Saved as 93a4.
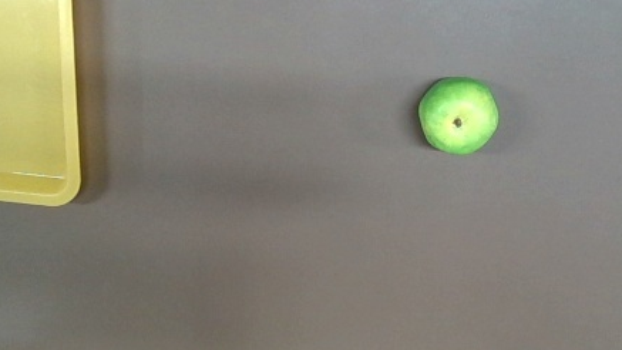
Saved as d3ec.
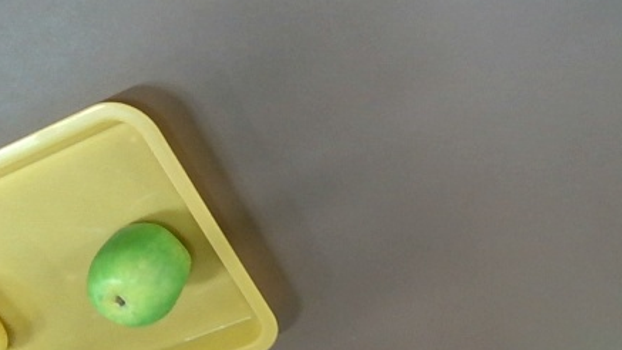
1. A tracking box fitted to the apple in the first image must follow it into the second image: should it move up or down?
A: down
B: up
A
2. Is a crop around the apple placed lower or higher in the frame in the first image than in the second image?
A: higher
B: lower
A
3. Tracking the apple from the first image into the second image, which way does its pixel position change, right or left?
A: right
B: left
B
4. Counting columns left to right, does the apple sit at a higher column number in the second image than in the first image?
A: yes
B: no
B
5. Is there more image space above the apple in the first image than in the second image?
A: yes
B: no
B
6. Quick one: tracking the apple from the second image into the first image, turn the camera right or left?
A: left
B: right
B
